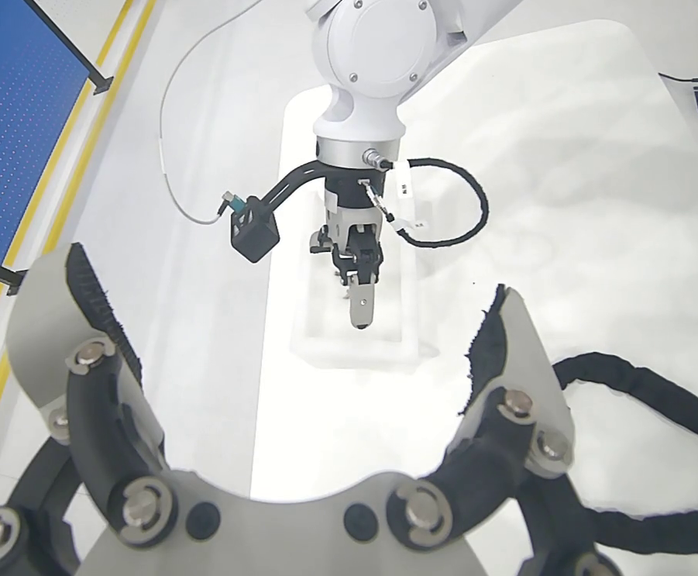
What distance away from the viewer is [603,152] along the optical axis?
0.537 m

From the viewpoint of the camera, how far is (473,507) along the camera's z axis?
2.76 inches

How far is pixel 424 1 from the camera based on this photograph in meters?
0.241

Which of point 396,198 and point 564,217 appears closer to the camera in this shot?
point 396,198

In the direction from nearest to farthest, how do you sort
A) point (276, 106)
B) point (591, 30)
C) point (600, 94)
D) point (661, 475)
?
point (661, 475) → point (600, 94) → point (591, 30) → point (276, 106)

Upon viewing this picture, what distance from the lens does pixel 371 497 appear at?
6.6 cm

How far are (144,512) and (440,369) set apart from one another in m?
0.450

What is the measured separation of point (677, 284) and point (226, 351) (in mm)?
1126

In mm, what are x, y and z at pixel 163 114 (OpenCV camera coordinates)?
(-1042, -988, 1899)

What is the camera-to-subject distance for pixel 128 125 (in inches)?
76.56

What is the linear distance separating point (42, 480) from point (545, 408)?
0.113 metres

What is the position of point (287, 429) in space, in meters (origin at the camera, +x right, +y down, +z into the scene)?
(-0.080, 0.184, 0.485)

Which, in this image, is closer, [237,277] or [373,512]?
[373,512]

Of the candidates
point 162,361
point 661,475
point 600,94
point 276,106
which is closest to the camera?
point 661,475

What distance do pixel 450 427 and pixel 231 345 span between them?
3.088ft

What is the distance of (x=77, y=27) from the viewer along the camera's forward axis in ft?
6.690

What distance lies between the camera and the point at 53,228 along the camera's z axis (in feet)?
5.732

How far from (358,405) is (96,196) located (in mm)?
1970

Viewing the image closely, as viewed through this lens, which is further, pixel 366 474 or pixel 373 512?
pixel 366 474

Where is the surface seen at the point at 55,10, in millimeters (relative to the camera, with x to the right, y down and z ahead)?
(-1815, -1741, 1854)

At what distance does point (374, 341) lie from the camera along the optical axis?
47.4 cm

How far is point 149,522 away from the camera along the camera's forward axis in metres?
0.056

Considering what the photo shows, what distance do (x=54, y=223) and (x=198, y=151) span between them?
0.933 meters
